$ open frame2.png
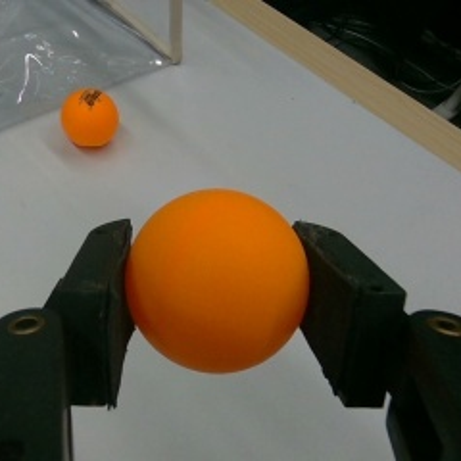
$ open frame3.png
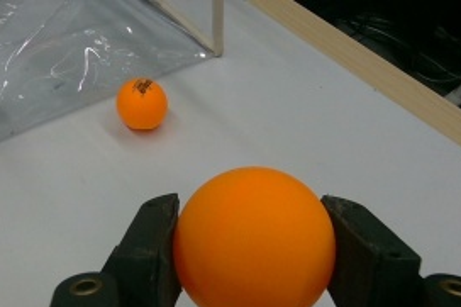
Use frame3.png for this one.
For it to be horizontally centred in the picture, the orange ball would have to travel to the right.
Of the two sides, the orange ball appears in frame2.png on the left.
